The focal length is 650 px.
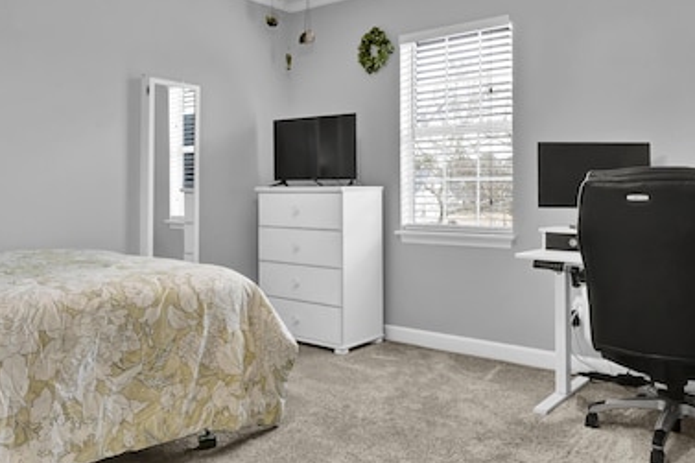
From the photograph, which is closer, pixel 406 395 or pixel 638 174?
pixel 638 174

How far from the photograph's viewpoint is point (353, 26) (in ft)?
14.9

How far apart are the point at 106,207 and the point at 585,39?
2884 millimetres

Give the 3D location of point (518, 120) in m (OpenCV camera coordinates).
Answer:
(1.01, -0.66, 3.77)

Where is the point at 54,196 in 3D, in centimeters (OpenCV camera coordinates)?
(-158, -20, 360)

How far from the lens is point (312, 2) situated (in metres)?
4.76

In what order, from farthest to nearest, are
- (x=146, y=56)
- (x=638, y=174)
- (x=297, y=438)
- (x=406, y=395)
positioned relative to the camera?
(x=146, y=56) > (x=406, y=395) > (x=297, y=438) > (x=638, y=174)

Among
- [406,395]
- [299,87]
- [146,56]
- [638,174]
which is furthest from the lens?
[299,87]

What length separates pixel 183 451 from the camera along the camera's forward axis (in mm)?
2657

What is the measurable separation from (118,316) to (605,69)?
2.71 m

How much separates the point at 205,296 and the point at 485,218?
2053 mm

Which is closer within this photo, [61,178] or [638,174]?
[638,174]

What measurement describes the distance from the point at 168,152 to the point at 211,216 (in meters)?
0.55

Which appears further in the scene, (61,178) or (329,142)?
(329,142)

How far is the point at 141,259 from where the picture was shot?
9.38 ft

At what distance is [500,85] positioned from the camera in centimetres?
387

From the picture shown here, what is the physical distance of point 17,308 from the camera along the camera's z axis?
2.09 metres

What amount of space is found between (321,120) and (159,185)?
3.75 feet

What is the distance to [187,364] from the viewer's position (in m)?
2.48

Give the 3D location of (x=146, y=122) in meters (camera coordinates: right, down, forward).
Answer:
(-1.21, -0.66, 3.95)

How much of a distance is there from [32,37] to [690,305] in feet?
11.0

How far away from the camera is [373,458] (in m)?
2.56

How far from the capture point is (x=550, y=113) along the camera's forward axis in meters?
3.64
